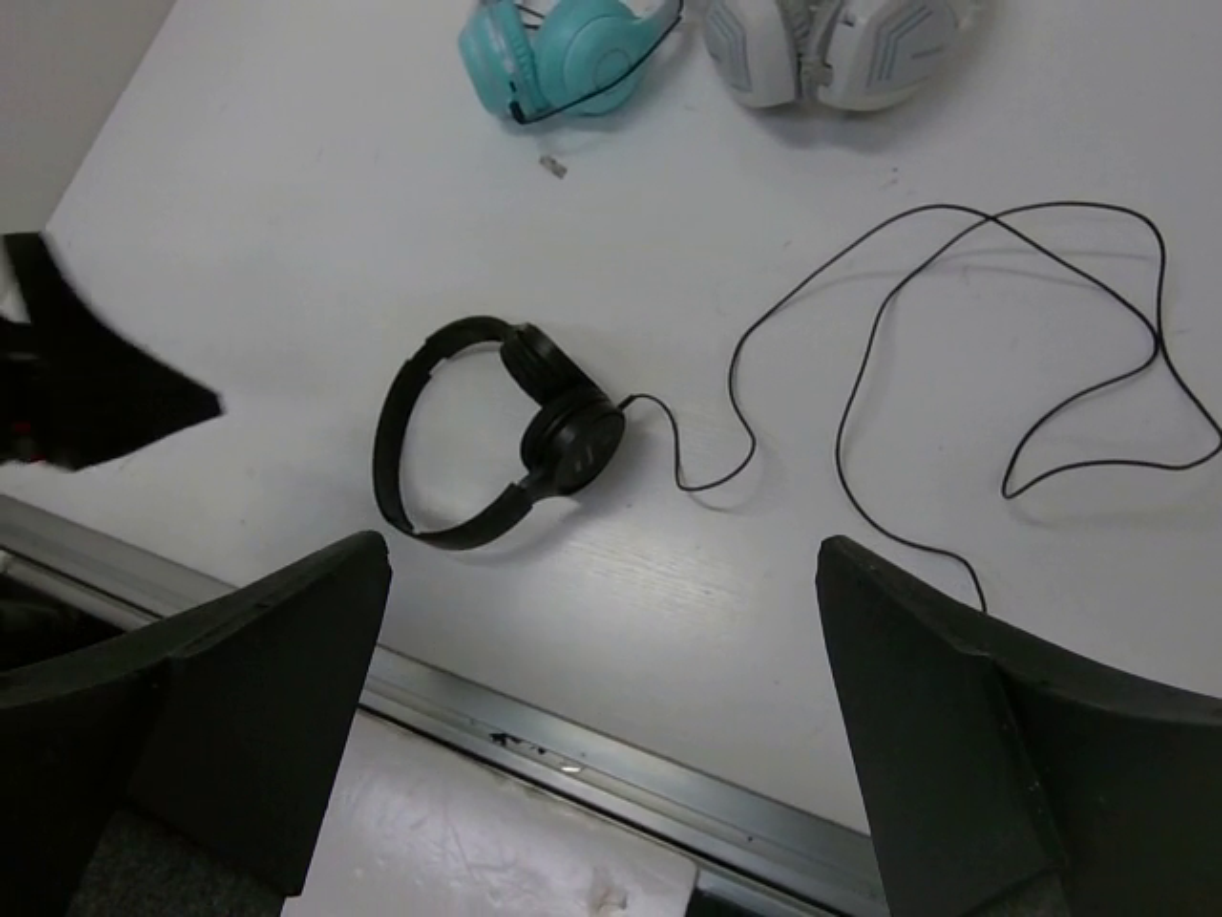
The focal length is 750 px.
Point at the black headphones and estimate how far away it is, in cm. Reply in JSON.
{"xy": [569, 440], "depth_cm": 44.0}
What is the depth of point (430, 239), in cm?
60.3
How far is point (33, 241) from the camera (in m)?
0.299
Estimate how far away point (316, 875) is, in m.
0.457
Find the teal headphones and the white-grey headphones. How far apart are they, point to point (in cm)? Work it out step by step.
Teal headphones: at (587, 48), depth ≈ 53.4 cm
White-grey headphones: at (860, 56), depth ≈ 45.3 cm
Offset in the image plane ≈ 17.8 cm
Depth offset = 53.4 - 45.3 = 8.1 cm
Total distance = √(offset in the image plane² + depth offset²) = √(17.8² + 8.1²) = 19.6 cm
